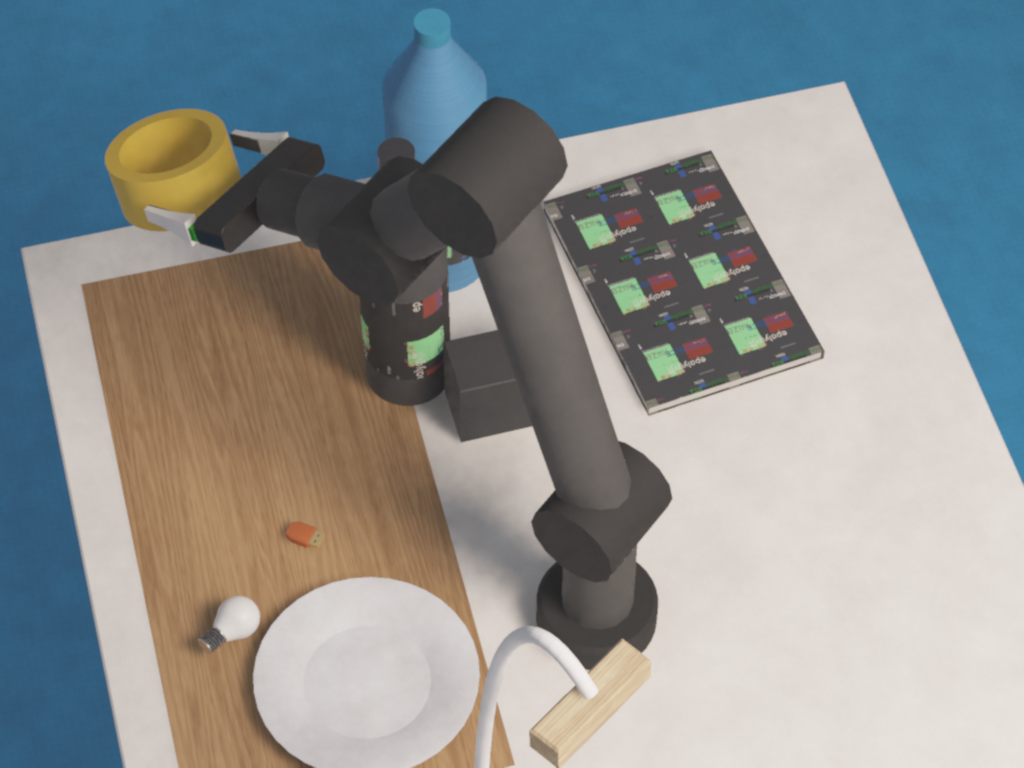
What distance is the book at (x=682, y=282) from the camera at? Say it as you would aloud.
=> Two hundred thirty-nine centimetres.
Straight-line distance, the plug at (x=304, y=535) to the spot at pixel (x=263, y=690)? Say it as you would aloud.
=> Fifteen centimetres.
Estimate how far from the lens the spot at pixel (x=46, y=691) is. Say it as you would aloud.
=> Three hundred twenty-one centimetres.
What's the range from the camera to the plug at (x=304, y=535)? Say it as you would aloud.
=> Two hundred twenty-four centimetres.
